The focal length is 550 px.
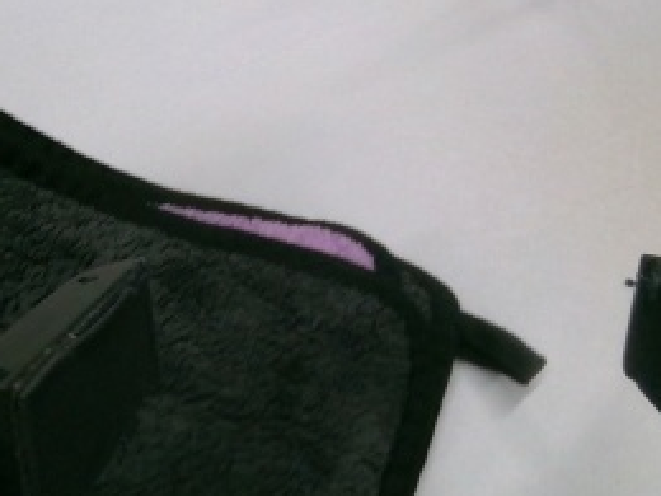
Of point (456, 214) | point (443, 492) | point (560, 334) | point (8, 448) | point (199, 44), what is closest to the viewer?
point (8, 448)

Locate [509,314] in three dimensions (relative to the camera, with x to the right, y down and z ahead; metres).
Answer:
(0.060, 0.022, 0.184)

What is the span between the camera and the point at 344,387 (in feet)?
0.479

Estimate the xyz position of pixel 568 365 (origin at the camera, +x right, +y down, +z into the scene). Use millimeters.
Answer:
(76, 37, 176)

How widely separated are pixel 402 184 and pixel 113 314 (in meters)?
0.147

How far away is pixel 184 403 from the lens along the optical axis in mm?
138

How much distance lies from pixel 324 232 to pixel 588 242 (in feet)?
0.335

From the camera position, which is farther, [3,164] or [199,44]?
[199,44]

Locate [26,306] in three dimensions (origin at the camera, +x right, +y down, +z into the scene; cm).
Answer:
(-8.2, 1.6, 14.8)

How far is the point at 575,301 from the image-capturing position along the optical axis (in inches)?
7.45

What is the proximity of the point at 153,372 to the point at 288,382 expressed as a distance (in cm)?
5.3

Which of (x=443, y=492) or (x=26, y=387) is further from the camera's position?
(x=443, y=492)

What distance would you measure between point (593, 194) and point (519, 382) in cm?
9.1

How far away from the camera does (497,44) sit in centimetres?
26.6

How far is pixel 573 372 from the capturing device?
6.86 inches

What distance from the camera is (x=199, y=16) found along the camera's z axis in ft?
0.845

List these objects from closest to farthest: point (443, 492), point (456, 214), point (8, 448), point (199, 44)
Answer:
point (8, 448), point (443, 492), point (456, 214), point (199, 44)

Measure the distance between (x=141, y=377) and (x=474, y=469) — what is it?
0.341ft

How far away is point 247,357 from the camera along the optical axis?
0.146m

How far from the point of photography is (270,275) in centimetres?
15.9

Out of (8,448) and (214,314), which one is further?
(214,314)

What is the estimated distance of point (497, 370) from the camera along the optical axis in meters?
0.172

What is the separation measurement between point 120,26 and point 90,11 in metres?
0.019
